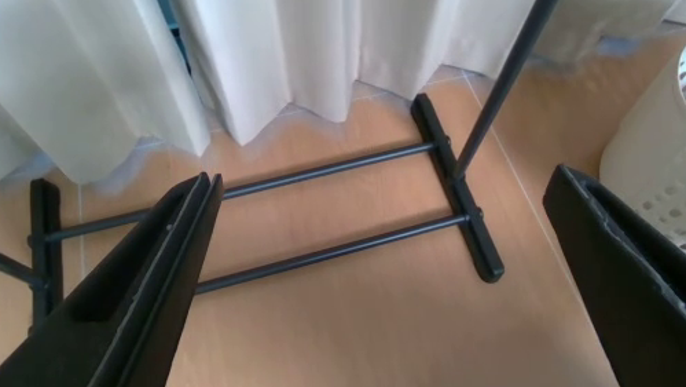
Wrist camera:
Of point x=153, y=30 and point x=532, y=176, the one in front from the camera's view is point x=153, y=30.
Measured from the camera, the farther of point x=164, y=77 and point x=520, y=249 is point x=520, y=249.
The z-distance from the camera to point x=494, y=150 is 914 millimetres.
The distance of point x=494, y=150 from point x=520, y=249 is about 214 millimetres.
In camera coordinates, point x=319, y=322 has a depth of 750 millimetres.
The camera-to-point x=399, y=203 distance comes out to 854 millimetres.
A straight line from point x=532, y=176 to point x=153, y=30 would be 713 millimetres long.
